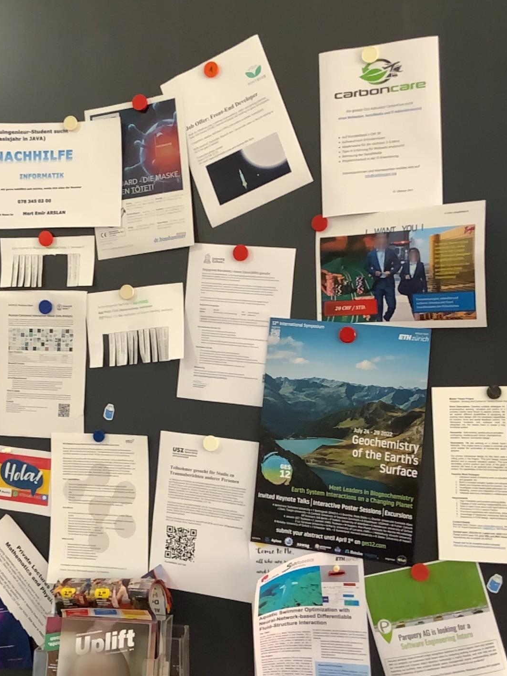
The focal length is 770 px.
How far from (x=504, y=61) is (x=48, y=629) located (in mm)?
1347

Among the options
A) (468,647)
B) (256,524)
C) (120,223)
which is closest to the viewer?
(468,647)

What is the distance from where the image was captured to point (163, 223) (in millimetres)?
1477

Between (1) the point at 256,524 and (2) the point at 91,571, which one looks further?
(2) the point at 91,571

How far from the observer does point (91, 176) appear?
1528 millimetres

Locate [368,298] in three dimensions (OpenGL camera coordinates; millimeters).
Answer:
(203, 69, -1353)

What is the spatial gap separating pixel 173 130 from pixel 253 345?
1.46ft

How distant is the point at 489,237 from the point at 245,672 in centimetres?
90

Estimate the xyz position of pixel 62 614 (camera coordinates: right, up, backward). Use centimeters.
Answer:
(-36, -52, -145)

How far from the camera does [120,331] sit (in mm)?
1503

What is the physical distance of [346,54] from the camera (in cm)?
138

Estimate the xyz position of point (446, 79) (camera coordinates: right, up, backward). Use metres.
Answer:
(0.34, 0.45, -1.33)

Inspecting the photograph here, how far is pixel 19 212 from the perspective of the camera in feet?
5.17

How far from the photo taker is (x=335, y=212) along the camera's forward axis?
1382mm

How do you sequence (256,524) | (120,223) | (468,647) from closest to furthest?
(468,647) → (256,524) → (120,223)

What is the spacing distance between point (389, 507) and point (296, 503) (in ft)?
0.55

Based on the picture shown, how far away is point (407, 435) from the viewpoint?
134 centimetres

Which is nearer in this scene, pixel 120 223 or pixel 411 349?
pixel 411 349

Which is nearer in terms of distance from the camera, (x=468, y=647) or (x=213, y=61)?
(x=468, y=647)

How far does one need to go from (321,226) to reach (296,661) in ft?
2.58

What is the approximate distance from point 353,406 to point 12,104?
937 millimetres

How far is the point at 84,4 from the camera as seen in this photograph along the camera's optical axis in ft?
5.06

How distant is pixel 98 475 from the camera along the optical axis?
1.51 meters
